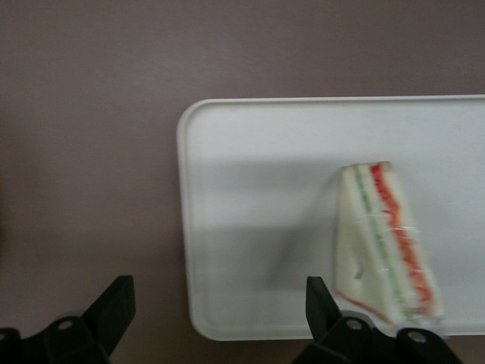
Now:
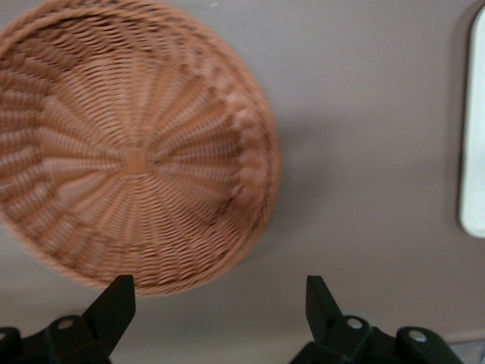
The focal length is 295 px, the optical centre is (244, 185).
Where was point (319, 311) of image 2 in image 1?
on the gripper
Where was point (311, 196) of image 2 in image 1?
[38, 269]
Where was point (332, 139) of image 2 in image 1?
[56, 214]
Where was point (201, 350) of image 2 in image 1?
out of view
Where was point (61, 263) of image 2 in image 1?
out of view
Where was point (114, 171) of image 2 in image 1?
out of view
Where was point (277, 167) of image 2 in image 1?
out of view
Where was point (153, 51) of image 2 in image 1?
out of view
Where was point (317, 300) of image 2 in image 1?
on the gripper
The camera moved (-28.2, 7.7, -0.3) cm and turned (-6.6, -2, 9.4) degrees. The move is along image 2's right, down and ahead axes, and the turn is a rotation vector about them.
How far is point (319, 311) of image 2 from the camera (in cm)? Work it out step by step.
In image 1: it moves with the camera, so can't triangulate
Estimated depth ≈ 12.0 cm
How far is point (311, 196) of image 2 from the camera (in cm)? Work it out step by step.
In image 1: (38, 269)
Lens distortion: small
Without the rotation = (38, 269) rotated by (6.6, 2, -9.4) degrees = (72, 262)
Shift in x = 72 − 311 = -239 px
Pixels from centre = 72 − 244 = -172 px
Depth = (focal length × move right − pixels from centre × move ahead) / shift = (295 × (-28.2) − (-172) × (-0.3)) / (-239) = (-8319 − 51.6) / (-239) = -8370.6 / (-239) = 35.0 cm
